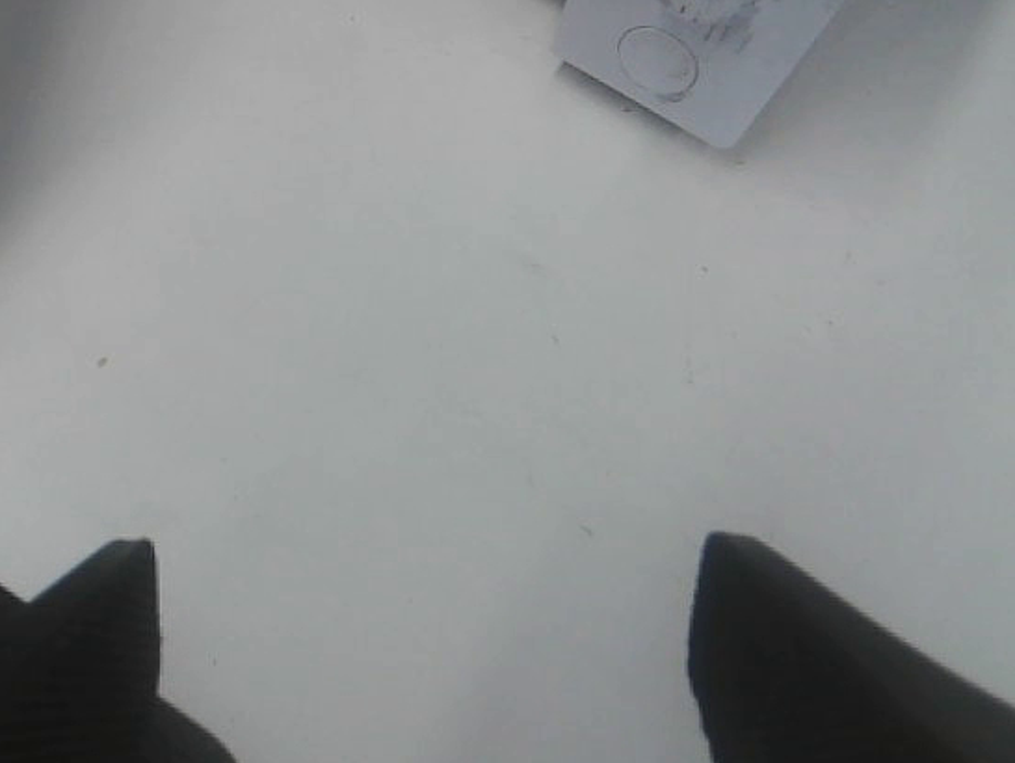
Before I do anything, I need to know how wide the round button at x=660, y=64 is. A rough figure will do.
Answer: 4 centimetres.
